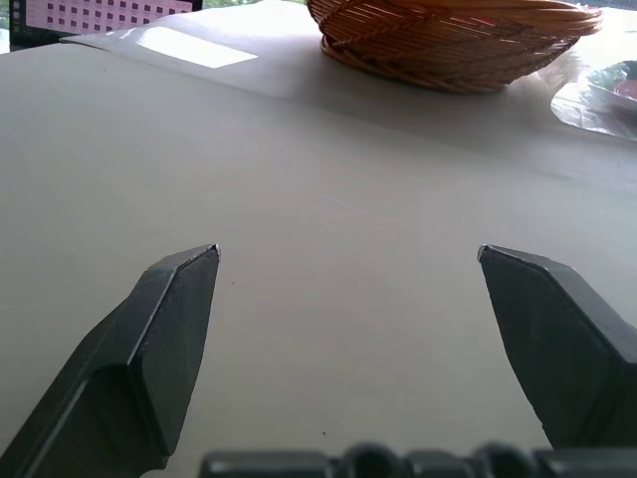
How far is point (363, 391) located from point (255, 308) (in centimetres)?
4.1

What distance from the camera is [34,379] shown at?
8.9 cm

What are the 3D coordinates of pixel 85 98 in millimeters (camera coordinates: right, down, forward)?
(-132, -84, 222)

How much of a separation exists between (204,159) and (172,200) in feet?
0.118

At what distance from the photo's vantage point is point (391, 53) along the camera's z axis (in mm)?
303

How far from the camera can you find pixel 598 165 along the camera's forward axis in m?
0.258

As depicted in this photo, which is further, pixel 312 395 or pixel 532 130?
pixel 532 130

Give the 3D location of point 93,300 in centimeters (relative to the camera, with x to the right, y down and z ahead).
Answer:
(-6.4, 1.7, 11.3)

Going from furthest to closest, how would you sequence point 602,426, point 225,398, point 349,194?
point 349,194, point 225,398, point 602,426

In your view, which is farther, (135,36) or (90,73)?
(135,36)

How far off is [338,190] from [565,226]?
0.368 ft

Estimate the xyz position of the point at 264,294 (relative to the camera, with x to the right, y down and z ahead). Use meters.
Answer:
(-0.017, 0.017, 0.127)

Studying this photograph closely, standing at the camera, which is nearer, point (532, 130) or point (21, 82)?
point (21, 82)

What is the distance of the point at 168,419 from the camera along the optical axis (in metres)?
0.068

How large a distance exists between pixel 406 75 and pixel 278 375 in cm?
28.8

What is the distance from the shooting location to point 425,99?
0.316 meters

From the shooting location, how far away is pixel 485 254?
0.332ft

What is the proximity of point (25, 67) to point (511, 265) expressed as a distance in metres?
0.299

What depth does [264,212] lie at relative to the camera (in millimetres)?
161

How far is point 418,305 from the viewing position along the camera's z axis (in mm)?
134

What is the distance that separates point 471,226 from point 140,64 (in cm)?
25.6

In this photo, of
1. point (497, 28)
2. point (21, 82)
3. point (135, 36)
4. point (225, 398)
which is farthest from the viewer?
point (135, 36)

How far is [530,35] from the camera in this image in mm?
280
